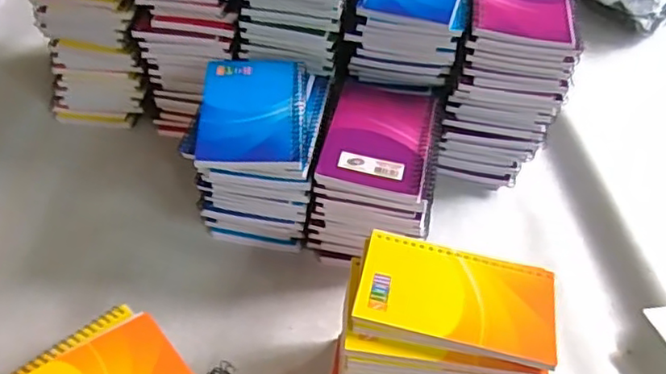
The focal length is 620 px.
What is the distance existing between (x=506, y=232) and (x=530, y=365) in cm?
23.2

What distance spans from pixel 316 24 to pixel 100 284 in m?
0.296

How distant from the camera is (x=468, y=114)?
1.966 ft

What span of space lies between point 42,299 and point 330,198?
25.2 centimetres

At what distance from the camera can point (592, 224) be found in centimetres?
61.0

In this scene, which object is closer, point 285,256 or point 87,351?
point 87,351

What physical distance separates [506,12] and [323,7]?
15.6cm

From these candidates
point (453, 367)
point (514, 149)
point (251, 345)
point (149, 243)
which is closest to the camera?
point (453, 367)

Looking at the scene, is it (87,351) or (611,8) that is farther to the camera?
(611,8)

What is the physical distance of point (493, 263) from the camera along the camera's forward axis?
1.460ft

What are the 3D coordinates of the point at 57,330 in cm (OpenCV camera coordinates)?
(-22.1, 11.5, 47.4)

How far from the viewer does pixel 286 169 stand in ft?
1.555

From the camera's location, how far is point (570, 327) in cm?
53.8

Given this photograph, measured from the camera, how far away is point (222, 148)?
1.564 ft

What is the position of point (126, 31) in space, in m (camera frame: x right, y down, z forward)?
(-0.198, -0.149, 0.593)

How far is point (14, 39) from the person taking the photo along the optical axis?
0.778m

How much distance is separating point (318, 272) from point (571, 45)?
0.284 m

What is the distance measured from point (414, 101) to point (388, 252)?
20.5cm

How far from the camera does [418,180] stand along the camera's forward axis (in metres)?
0.482

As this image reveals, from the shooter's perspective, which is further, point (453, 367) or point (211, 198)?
point (211, 198)

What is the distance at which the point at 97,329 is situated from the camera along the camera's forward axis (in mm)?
436

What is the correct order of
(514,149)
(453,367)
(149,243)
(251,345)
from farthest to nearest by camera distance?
(514,149) → (149,243) → (251,345) → (453,367)

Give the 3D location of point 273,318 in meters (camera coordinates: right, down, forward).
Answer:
(-0.050, 0.110, 0.506)
